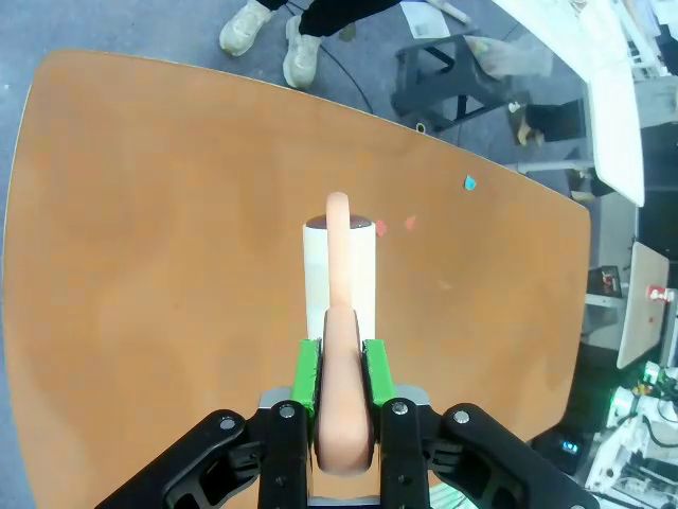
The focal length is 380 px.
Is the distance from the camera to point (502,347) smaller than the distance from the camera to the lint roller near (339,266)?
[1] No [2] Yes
[1] No
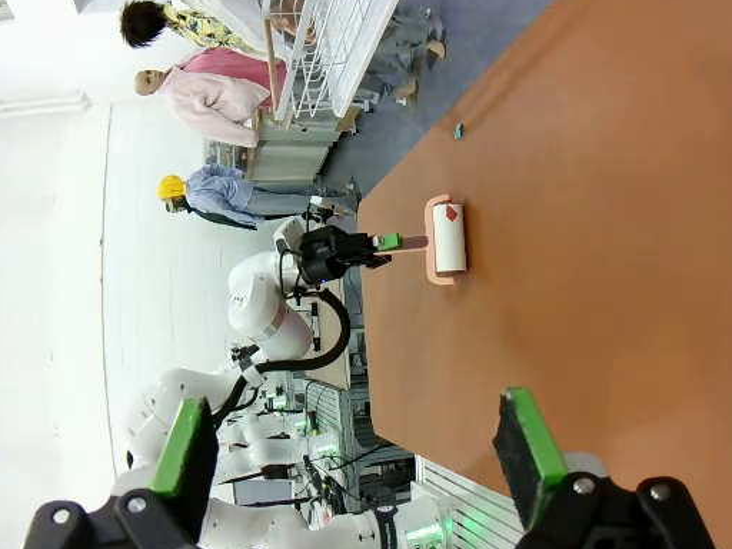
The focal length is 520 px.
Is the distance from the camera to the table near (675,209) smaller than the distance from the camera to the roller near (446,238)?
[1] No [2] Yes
[2] Yes
